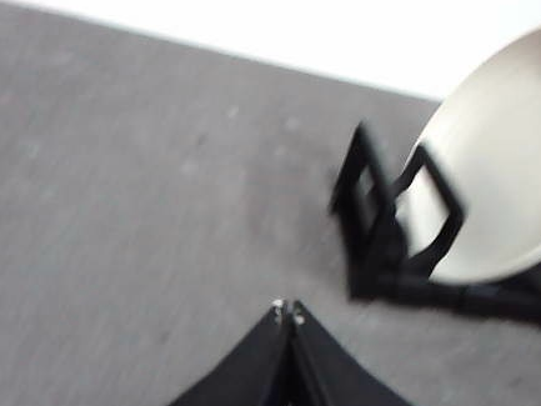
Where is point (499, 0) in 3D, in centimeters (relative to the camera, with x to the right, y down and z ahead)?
(30.6, -27.1, 75.5)

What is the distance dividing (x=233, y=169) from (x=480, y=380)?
26.6 centimetres

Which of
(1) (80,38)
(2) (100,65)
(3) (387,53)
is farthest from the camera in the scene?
(3) (387,53)

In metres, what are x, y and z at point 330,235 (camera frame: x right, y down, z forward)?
(0.048, 0.026, 0.451)

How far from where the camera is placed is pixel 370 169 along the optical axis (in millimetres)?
401

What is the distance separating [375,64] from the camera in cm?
79.7

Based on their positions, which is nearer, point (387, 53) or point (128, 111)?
point (128, 111)

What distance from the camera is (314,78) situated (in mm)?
782

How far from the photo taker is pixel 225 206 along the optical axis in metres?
0.449

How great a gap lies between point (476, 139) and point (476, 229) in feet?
0.295

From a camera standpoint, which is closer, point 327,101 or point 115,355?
point 115,355

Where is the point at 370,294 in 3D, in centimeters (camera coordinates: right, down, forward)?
(6.9, 6.3, 38.9)

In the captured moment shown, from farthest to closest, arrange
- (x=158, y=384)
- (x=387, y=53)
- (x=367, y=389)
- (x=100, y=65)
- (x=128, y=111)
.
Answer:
(x=387, y=53) > (x=100, y=65) > (x=128, y=111) > (x=158, y=384) > (x=367, y=389)

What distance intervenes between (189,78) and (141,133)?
16.5 centimetres

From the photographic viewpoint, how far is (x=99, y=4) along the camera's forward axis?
2.424ft

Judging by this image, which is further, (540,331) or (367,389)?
(540,331)

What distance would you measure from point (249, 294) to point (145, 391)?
101 mm

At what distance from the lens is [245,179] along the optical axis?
1.622ft

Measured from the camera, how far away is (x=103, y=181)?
43.6 cm

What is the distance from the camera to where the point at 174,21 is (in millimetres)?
755

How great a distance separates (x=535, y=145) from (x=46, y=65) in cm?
47.3

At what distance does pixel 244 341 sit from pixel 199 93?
1.799 feet

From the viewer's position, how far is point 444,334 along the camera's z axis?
1.247ft
